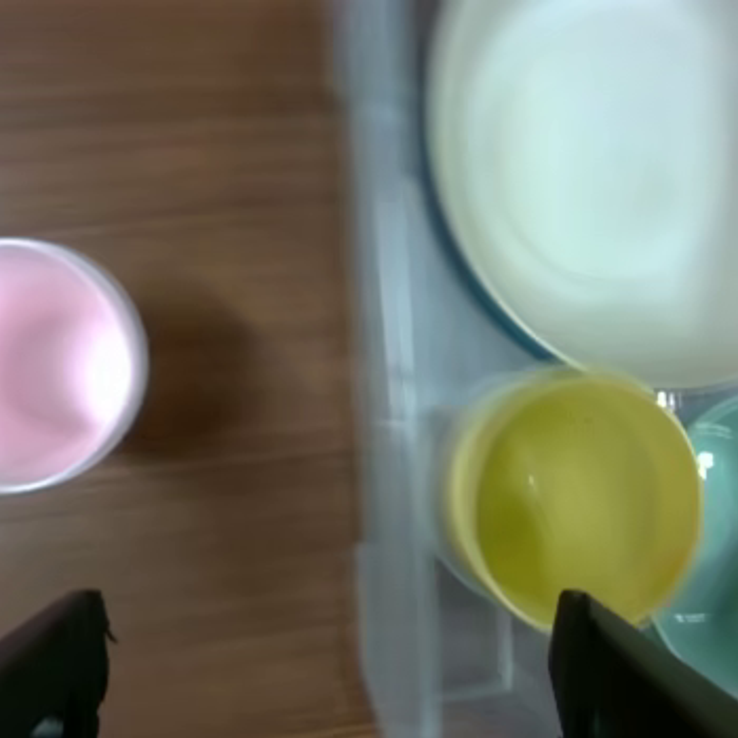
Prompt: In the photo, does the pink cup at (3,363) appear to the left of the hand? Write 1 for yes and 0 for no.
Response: 1

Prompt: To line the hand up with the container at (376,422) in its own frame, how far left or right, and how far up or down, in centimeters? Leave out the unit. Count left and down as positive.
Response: -1.9, 8.2

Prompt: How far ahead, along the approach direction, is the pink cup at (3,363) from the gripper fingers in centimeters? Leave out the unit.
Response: 15.2

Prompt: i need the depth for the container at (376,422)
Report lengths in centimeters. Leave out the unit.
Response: 31.2

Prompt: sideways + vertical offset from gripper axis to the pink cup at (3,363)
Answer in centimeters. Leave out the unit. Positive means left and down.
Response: 11.9, 3.0

